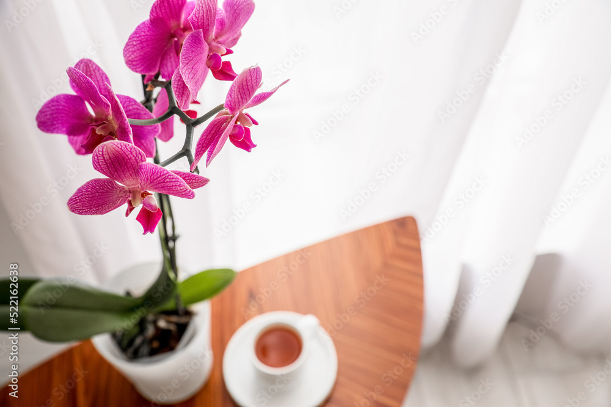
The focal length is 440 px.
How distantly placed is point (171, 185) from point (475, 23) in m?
0.58

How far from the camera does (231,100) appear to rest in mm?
369

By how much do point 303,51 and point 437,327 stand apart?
0.84 meters

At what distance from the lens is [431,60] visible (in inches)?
29.4

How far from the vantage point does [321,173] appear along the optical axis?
0.98 meters

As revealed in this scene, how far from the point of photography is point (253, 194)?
979mm

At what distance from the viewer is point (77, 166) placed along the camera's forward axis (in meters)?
0.73

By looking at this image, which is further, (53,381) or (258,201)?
(258,201)

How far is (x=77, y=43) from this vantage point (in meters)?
0.62

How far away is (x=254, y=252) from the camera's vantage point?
1122mm

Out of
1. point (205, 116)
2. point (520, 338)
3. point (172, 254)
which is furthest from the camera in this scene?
point (520, 338)

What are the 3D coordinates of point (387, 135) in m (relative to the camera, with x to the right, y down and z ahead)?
(0.16, -0.13, 0.86)

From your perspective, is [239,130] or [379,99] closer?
[239,130]

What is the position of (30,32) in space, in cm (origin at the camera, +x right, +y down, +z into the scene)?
(-36, -22, 58)

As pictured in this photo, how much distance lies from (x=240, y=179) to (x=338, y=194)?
0.22 meters

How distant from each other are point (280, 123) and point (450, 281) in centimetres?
56

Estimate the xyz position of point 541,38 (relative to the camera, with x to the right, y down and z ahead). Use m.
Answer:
(0.37, -0.26, 0.70)

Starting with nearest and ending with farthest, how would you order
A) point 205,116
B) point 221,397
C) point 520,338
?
point 205,116 < point 221,397 < point 520,338

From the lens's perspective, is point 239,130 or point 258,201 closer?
point 239,130

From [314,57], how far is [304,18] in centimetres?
7

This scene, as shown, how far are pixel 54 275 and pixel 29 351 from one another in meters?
0.22

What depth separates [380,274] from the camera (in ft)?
2.71

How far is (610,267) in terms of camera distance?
101 cm
